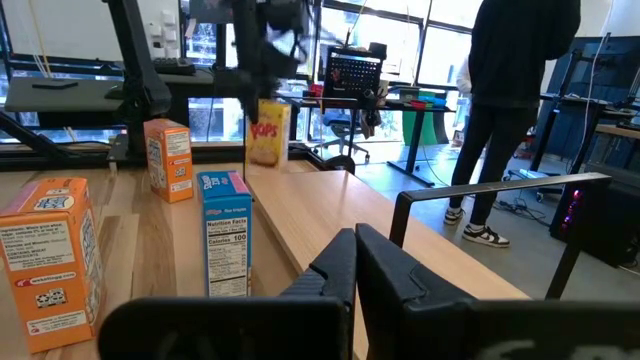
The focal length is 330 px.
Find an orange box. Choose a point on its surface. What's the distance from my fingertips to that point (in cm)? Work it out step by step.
Where the fingertips would meet: at (356, 236), depth: about 10.9 cm
Orange box: at (167, 140), depth: about 49.3 cm
Ahead = object depth - fingertip depth = 49.3 - 10.9 = 38.4 cm
Right of the fingertips: about -25.1 cm
Down from the fingertips: about -8.0 cm
Straight-line distance = sqrt(ahead^2 + right^2 + down^2) = sqrt(38.4^2 + (-25.1)^2 + (-8.0)^2) = 46.6 cm
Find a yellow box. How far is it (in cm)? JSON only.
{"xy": [267, 136], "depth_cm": 59.4}
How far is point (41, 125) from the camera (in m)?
0.864
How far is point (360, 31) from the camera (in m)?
3.860
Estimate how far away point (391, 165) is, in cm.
367.5
